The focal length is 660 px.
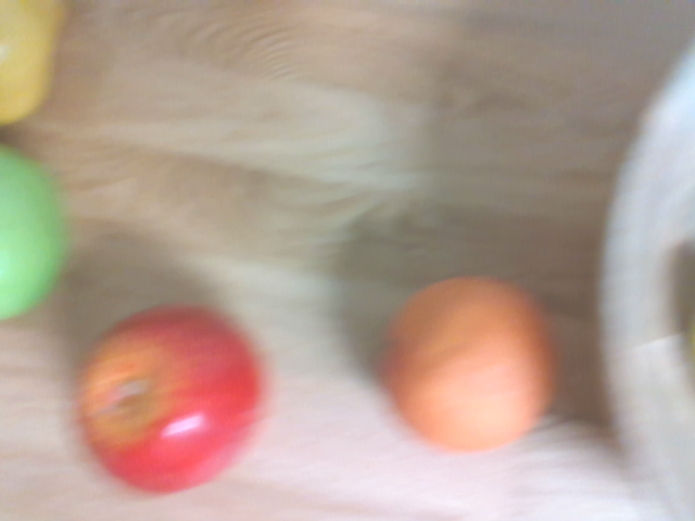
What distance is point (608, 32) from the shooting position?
14.74 inches

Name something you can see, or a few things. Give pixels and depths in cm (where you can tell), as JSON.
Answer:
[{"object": "basket wall", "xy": [642, 325]}, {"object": "orange", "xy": [470, 363], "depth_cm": 26.9}, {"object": "red apple", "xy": [168, 395], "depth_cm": 26.1}]

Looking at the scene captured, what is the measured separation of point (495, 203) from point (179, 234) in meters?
0.167

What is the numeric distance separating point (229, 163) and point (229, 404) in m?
0.136

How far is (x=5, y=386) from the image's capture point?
0.321 meters

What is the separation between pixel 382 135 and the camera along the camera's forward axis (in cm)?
35.7

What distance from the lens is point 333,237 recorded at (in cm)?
34.3

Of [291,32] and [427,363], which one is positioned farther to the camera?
[291,32]

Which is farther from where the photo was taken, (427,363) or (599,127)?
(599,127)

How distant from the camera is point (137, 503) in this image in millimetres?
317

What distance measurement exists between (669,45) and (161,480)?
1.136 feet

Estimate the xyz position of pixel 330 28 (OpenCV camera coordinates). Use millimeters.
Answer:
(-10, -125, 367)

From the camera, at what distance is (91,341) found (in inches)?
12.90

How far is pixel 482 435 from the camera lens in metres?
0.271

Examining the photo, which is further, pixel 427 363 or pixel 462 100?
pixel 462 100

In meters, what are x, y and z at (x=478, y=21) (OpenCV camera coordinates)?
(0.073, -0.131, 0.372)

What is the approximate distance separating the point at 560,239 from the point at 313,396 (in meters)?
0.152

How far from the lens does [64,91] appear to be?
0.355 meters
